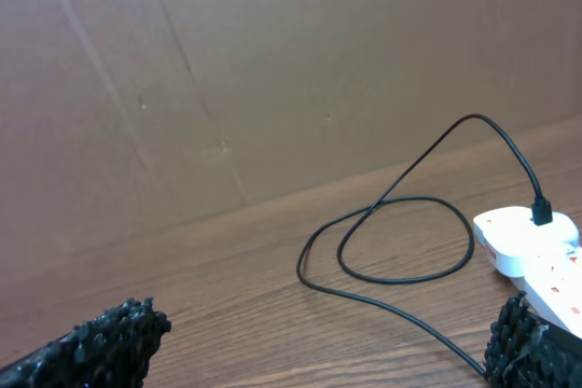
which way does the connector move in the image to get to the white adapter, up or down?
Down
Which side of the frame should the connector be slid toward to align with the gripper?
Left
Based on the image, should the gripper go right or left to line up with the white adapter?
Right
